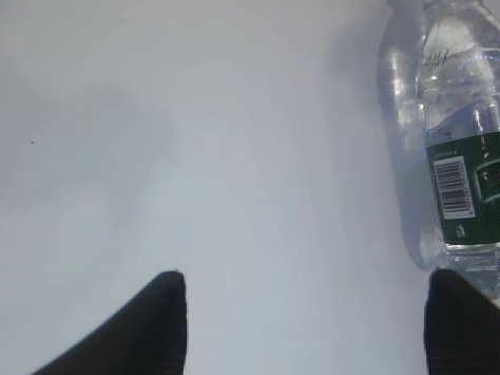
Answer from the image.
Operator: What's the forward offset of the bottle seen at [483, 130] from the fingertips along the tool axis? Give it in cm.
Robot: 14.7
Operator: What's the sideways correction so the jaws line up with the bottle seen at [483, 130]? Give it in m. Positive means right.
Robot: 0.090
